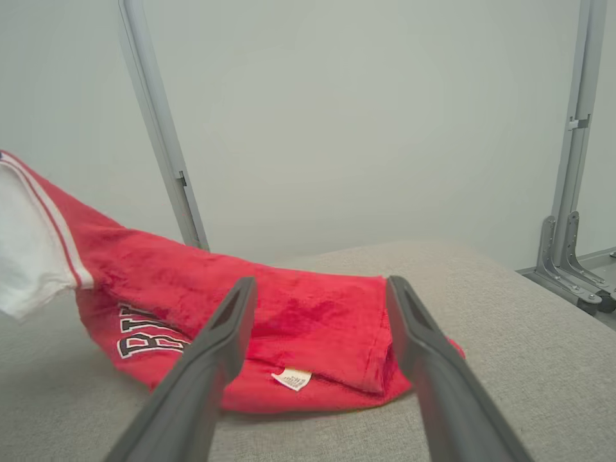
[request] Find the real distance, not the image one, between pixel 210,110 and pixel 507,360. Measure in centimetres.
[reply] ~70.3 cm
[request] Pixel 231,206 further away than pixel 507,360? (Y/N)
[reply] Y
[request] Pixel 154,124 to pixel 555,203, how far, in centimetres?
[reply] ~106.3 cm
